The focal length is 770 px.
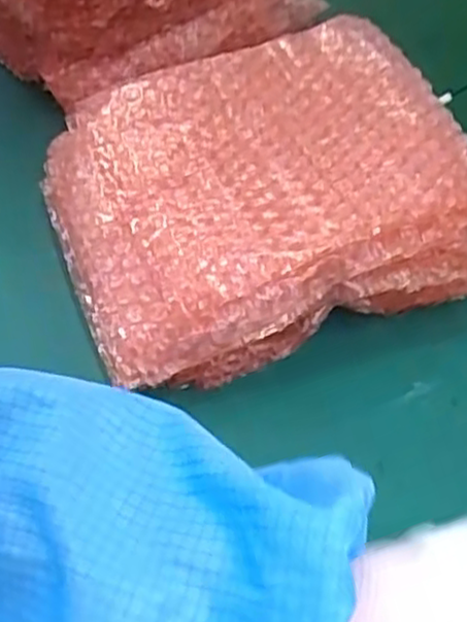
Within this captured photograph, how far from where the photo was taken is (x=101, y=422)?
0.930ft

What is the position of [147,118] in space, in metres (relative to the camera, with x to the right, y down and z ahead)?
(-0.048, -0.108, 0.439)

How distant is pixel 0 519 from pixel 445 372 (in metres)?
0.236

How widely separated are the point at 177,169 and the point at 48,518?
0.221m

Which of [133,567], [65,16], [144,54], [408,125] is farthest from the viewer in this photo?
[144,54]

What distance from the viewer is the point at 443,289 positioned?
1.305ft

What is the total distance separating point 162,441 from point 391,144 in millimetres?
210

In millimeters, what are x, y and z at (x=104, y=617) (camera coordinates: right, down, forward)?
(-41, 97, 236)

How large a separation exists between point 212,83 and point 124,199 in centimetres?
9.3

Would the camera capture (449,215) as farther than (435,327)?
No

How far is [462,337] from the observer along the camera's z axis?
409 millimetres

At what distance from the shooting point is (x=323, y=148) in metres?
0.412

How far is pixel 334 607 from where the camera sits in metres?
0.203

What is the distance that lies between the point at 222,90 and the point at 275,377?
172 millimetres

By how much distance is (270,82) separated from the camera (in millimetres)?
454

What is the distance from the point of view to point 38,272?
3.152 ft

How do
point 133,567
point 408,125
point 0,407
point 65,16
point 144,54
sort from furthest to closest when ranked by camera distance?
1. point 144,54
2. point 65,16
3. point 408,125
4. point 0,407
5. point 133,567

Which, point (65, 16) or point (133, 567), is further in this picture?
point (65, 16)

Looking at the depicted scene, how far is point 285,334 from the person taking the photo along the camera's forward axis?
15.34 inches

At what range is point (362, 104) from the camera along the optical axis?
43.2 cm

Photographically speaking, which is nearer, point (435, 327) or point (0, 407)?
point (0, 407)

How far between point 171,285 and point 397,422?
0.128 meters

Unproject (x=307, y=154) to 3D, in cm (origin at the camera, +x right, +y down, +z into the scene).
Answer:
(3.8, -8.1, 41.0)
